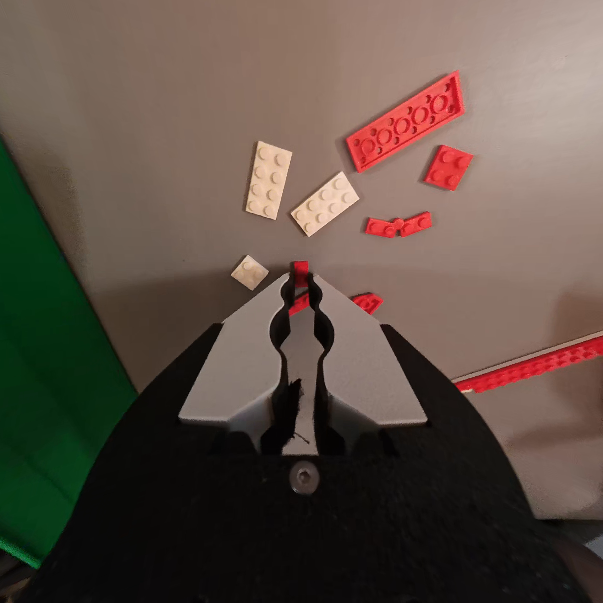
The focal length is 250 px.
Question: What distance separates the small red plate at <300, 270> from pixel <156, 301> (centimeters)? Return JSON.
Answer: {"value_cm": 9.6}

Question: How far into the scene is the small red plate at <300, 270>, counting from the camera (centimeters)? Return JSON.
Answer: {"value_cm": 14.8}

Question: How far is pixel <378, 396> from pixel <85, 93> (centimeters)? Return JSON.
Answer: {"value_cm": 16.6}

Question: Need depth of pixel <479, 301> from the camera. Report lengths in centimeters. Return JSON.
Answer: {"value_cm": 16.4}

